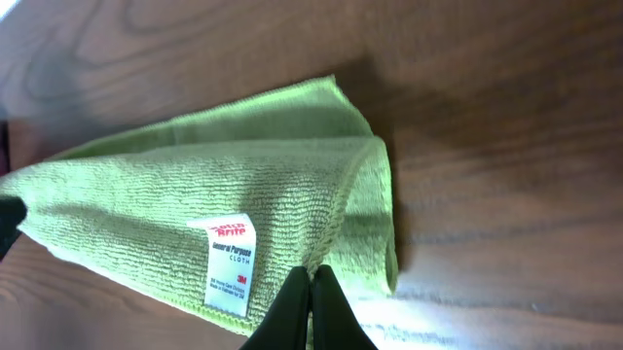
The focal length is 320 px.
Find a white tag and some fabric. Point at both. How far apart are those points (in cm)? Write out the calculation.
White tag: at (230, 229), depth ≈ 15.5 cm
Fabric: at (275, 157), depth ≈ 15.5 cm
Difference across the image ≈ 4.2 cm
Depth difference = 15.5 - 15.5 = 0.0 cm
Total distance = sqrt(difference across the image^2 + depth difference^2) = sqrt(4.2^2 + 0.0^2) = 4.2 cm
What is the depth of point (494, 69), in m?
0.135
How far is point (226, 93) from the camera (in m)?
0.211
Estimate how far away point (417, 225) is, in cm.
15.3
